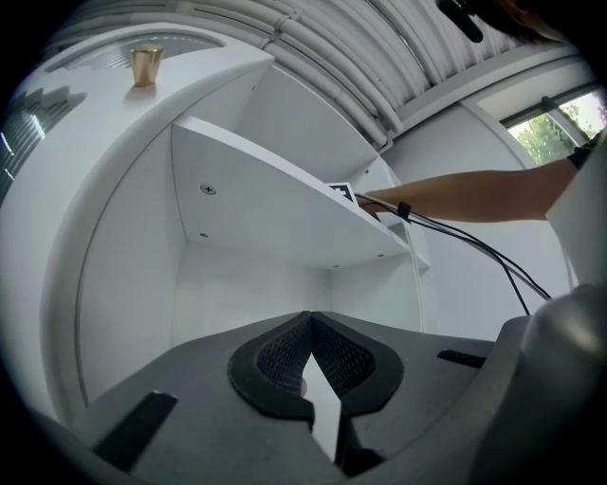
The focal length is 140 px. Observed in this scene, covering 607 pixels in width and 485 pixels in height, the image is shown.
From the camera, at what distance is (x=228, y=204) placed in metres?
0.134

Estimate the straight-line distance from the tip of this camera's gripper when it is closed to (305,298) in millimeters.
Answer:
269

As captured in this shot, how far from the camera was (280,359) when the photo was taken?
0.226 ft

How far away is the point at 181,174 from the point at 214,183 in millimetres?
31

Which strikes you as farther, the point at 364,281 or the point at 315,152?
the point at 315,152

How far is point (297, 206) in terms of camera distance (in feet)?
0.459

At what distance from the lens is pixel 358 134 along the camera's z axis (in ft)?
1.113

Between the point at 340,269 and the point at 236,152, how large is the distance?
1.289ft

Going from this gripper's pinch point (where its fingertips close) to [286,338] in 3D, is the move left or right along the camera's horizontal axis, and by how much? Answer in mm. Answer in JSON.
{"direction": "left", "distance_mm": 19}

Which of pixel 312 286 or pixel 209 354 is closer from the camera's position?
pixel 209 354

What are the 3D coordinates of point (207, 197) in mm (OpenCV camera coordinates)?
(-98, -44, 123)

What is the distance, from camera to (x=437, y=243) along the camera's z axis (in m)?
0.674

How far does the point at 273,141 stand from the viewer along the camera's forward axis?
35.8cm

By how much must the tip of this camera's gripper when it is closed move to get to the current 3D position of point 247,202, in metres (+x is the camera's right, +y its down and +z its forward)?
(-0.066, -0.092, 0.023)

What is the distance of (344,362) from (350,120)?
122.2cm

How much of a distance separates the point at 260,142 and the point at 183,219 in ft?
1.073

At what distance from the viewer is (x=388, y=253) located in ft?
0.929

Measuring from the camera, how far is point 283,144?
1.210ft

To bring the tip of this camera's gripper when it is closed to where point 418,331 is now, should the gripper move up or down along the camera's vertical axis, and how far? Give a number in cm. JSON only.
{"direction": "down", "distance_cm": 12.5}

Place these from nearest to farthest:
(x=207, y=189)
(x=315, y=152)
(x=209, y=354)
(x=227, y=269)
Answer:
1. (x=209, y=354)
2. (x=207, y=189)
3. (x=227, y=269)
4. (x=315, y=152)

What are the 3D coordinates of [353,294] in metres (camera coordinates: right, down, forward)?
(0.127, 0.142, 0.362)

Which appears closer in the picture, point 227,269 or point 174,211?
point 174,211

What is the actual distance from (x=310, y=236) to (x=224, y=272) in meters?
0.189

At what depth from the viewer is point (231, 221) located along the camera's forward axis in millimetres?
168

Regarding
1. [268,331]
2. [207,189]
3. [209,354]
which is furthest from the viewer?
[207,189]

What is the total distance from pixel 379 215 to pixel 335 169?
0.225 m

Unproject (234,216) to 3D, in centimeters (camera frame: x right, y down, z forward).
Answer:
(-8.4, -2.9, 15.8)
